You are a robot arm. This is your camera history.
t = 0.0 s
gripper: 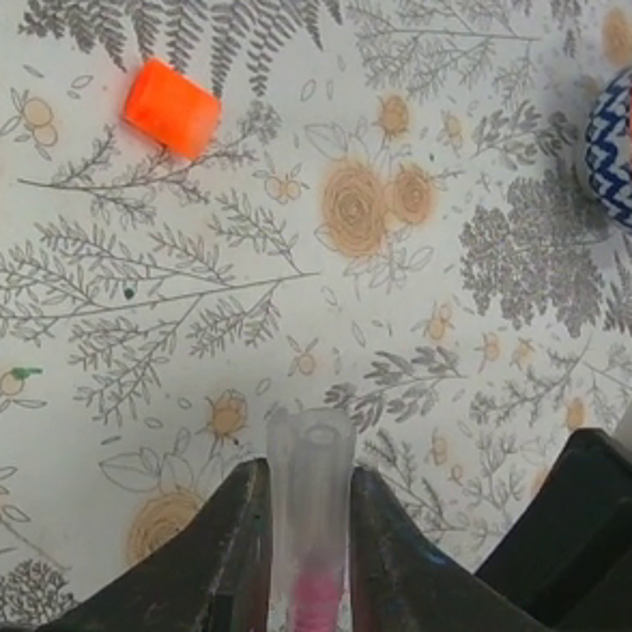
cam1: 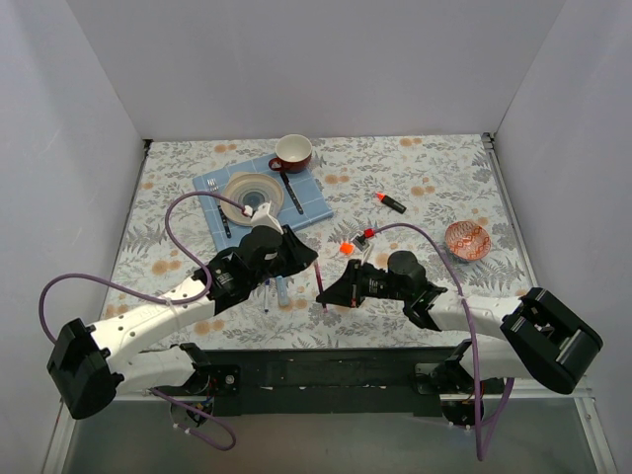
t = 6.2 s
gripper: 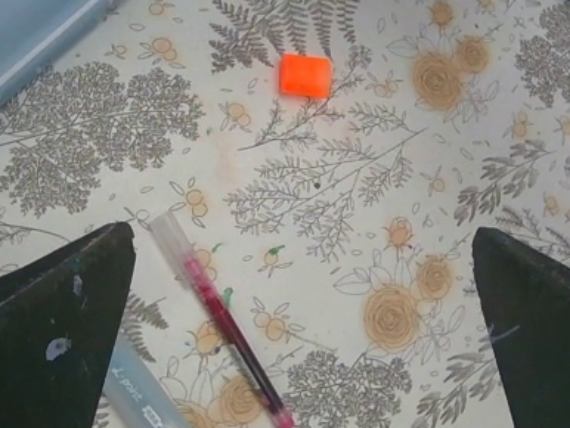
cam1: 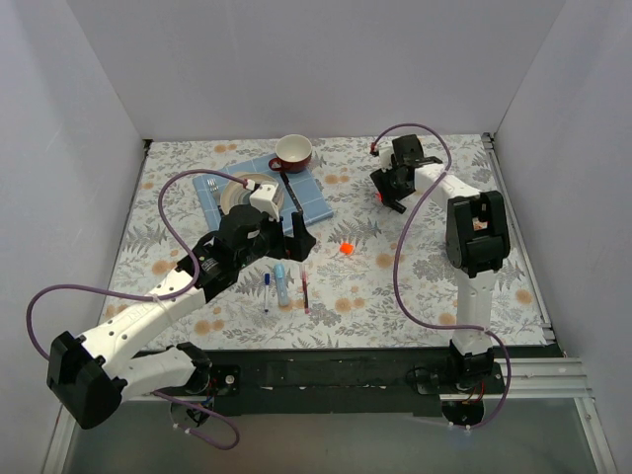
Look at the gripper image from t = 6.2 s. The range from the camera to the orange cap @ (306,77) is 37.0 cm.
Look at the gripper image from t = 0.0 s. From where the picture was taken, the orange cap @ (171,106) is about 30.9 cm away.
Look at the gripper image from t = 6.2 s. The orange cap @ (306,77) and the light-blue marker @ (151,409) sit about 21.2 cm from each other.
